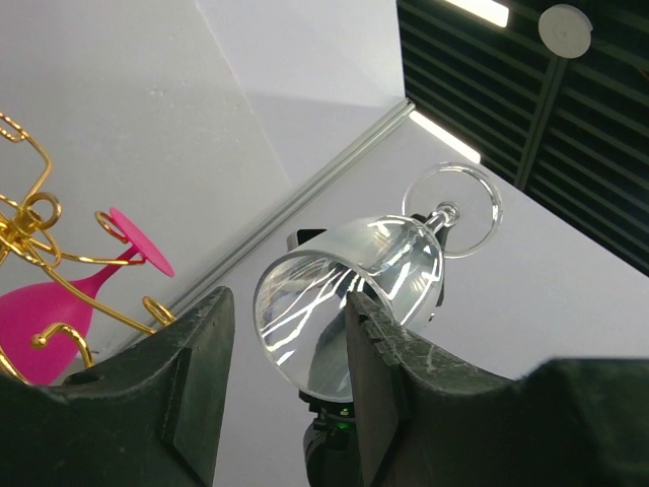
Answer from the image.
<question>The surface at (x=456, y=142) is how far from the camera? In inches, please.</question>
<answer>111.8</answer>
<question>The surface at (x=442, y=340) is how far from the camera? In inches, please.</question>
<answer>33.0</answer>
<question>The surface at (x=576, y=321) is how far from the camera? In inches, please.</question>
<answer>31.7</answer>
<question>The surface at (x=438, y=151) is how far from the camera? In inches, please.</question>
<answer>39.2</answer>
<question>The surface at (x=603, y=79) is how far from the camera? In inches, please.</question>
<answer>70.1</answer>
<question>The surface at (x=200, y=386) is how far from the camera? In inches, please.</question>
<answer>3.7</answer>
